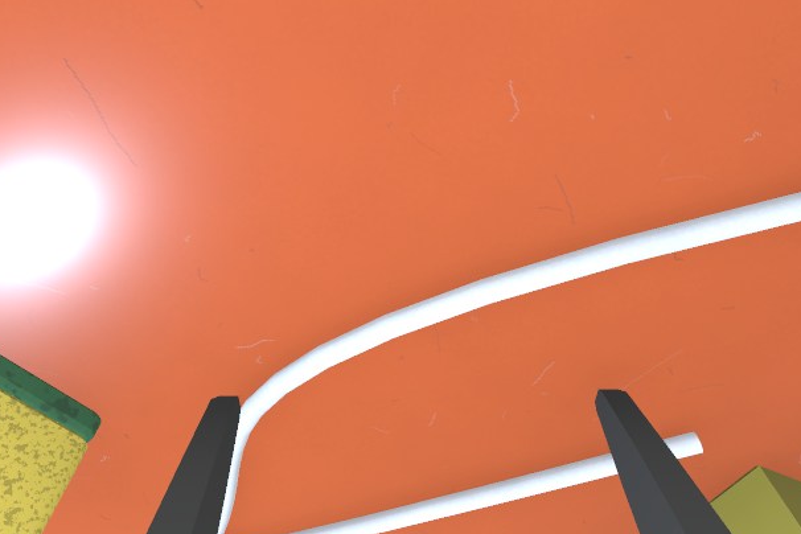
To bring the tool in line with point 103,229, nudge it left.
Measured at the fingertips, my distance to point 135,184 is 2.8 in.
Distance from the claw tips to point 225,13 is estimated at 3.3 in.
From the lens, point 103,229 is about 4.0 in away.
